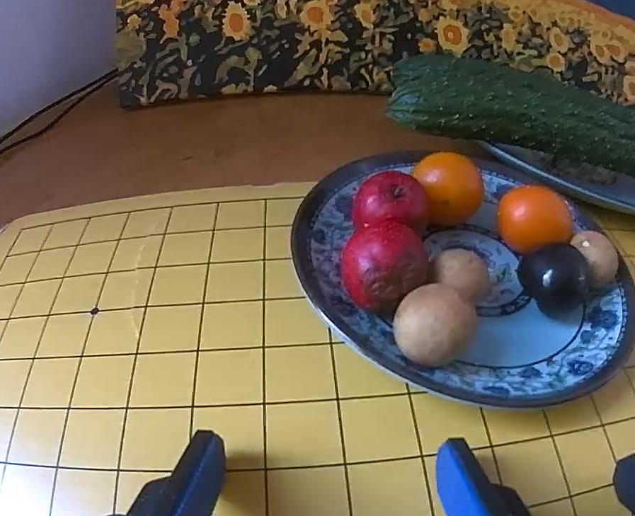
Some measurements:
Of point (174, 415) and point (361, 169), nearest the camera position is point (174, 415).
From where the picture was taken, point (110, 47) is about 36.4 cm away.
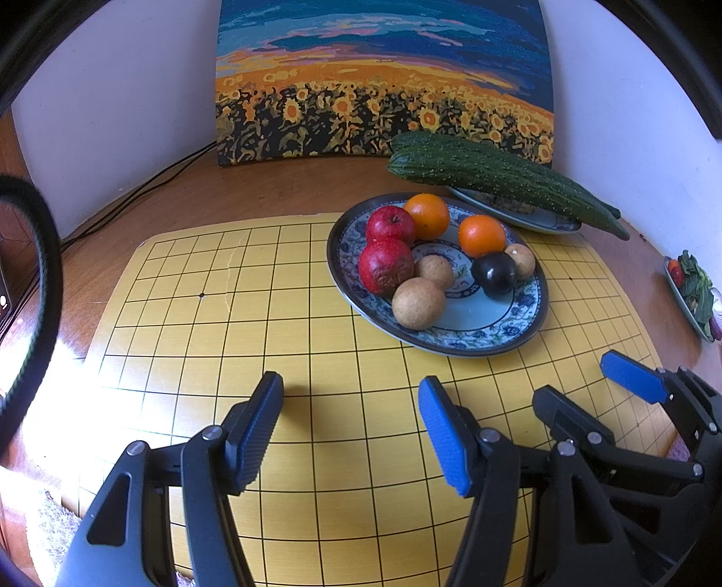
Of point (404, 104) and point (541, 329), nearest the camera position is point (541, 329).
From where the picture was taken, point (232, 466) is about 6.2 cm away.
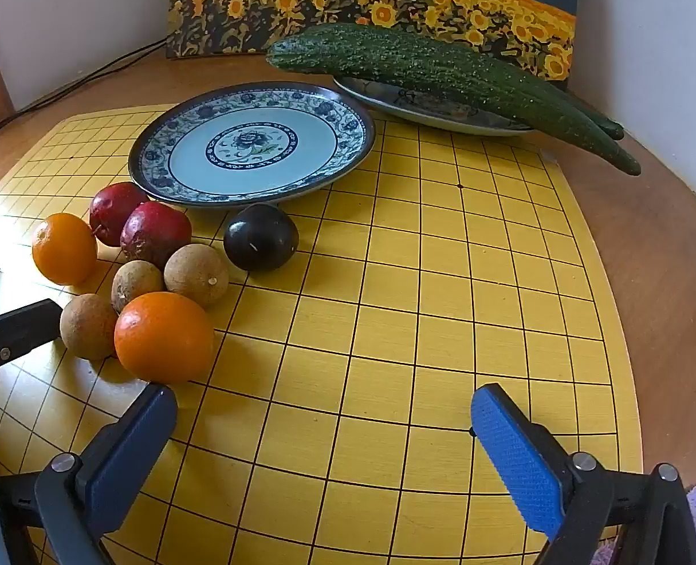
Of point (550, 427) and point (90, 259), nearest the camera position is point (550, 427).
From where the picture was taken, point (260, 193) is about 16.9 cm away.
